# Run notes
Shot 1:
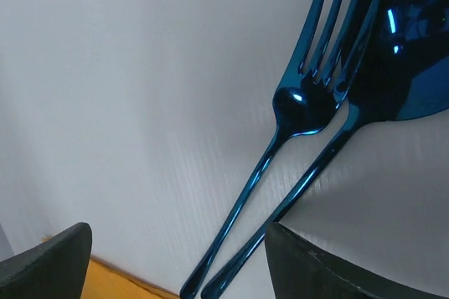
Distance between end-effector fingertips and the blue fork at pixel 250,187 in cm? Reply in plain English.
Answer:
Distance from the fingertips to the blue fork at pixel 250,187: 3.8 cm.
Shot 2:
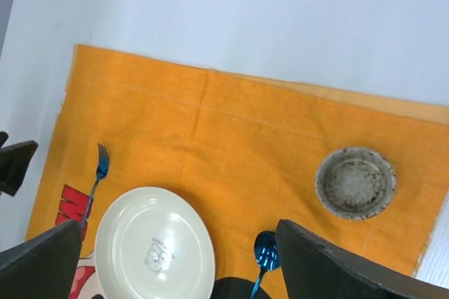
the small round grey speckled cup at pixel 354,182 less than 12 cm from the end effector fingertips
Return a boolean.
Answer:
false
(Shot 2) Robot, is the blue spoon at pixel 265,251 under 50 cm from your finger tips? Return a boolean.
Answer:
true
